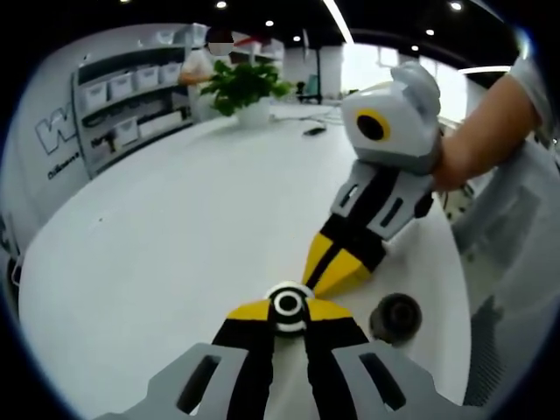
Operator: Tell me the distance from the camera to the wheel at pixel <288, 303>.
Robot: 123 millimetres.
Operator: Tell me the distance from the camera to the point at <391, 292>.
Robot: 138 millimetres.
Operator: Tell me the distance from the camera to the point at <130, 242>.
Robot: 194 millimetres.
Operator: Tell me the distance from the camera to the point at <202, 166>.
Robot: 385 millimetres.
